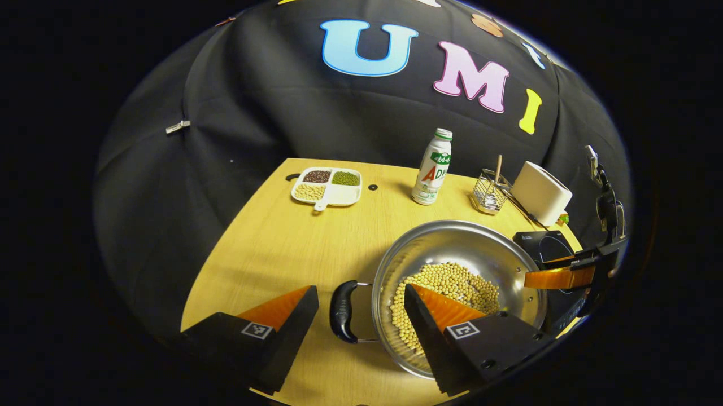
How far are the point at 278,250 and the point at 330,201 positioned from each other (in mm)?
158

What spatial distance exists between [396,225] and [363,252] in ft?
0.341

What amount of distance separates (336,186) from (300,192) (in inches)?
3.38

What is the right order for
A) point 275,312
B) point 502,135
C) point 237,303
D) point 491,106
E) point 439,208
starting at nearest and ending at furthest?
point 275,312 → point 237,303 → point 439,208 → point 491,106 → point 502,135

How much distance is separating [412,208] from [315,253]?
0.250m

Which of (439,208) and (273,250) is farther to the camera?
(439,208)

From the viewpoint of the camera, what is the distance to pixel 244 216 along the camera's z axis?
32.3 centimetres

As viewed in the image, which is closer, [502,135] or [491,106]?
[491,106]

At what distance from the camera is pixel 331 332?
0.173 meters

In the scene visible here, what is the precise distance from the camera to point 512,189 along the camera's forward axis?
51.7 cm

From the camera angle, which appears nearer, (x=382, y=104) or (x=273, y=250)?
(x=273, y=250)

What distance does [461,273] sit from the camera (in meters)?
0.255

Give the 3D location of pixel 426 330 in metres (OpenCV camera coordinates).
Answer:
(0.040, 0.087, 0.080)

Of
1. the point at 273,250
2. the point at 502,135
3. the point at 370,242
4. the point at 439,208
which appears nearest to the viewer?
the point at 273,250

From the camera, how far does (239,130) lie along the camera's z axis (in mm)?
471

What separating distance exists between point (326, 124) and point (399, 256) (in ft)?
1.705

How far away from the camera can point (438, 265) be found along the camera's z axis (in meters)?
0.268

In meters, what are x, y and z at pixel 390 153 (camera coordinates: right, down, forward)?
(0.112, -0.224, 0.643)

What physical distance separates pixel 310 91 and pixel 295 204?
1.365 ft

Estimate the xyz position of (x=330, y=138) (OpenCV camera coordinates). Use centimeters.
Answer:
(-10.4, -26.1, 57.2)

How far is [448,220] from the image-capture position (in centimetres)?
26.1

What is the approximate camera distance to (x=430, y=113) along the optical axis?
54.7cm

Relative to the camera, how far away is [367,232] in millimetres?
335
